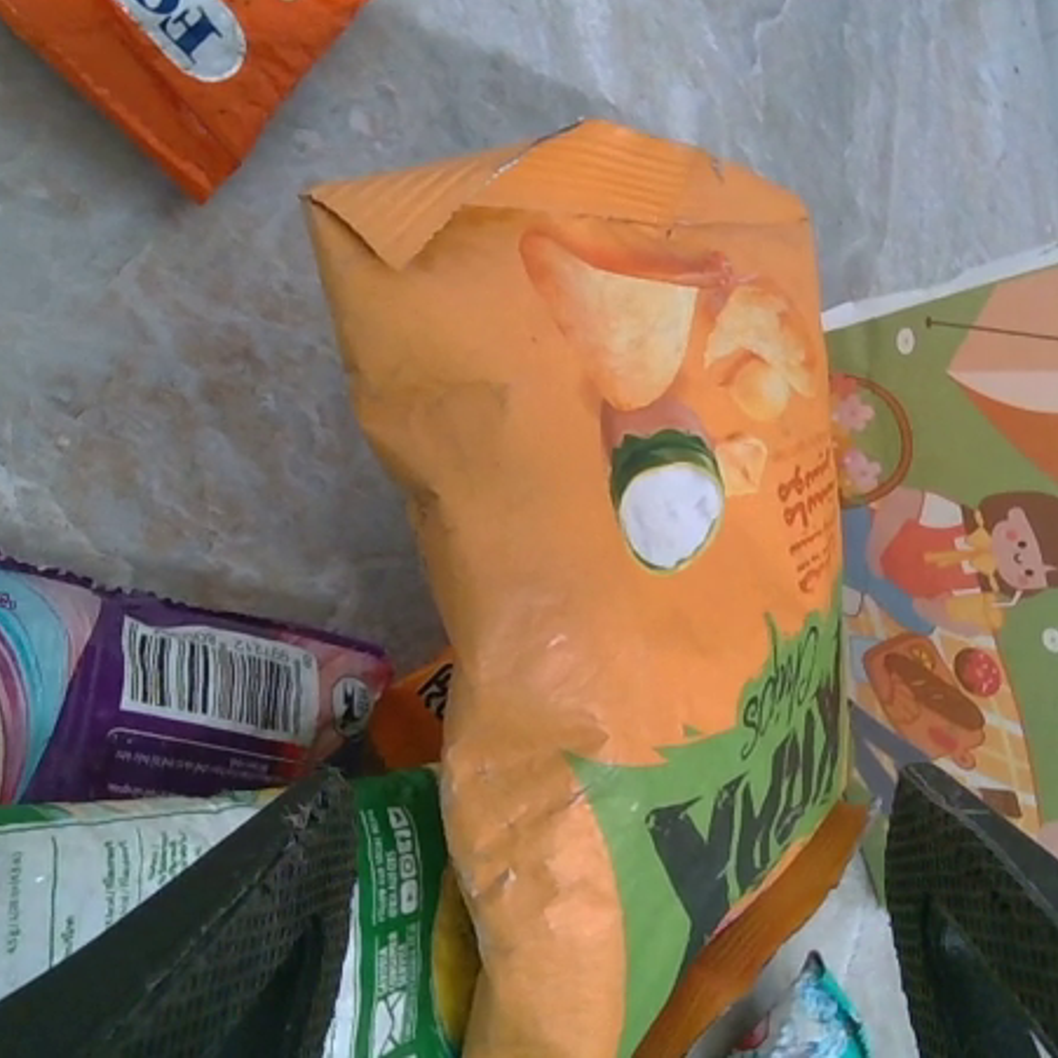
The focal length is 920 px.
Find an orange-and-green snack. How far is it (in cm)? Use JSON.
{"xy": [613, 519], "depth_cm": 14.0}
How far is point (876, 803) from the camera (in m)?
0.306
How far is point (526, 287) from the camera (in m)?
0.136
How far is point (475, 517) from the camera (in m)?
0.121
